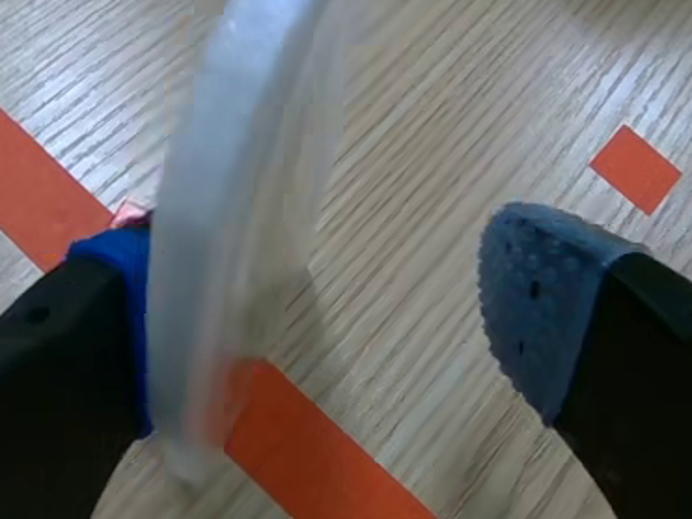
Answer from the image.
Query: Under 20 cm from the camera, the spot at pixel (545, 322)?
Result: yes
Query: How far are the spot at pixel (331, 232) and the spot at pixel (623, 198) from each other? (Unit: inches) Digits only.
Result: 3.2
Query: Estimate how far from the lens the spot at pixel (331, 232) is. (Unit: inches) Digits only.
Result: 7.0
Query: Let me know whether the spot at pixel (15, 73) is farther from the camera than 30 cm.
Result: no
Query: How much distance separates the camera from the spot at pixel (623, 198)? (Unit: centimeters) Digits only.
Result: 19.9
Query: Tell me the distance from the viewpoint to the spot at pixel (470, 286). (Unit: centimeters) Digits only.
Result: 18.1
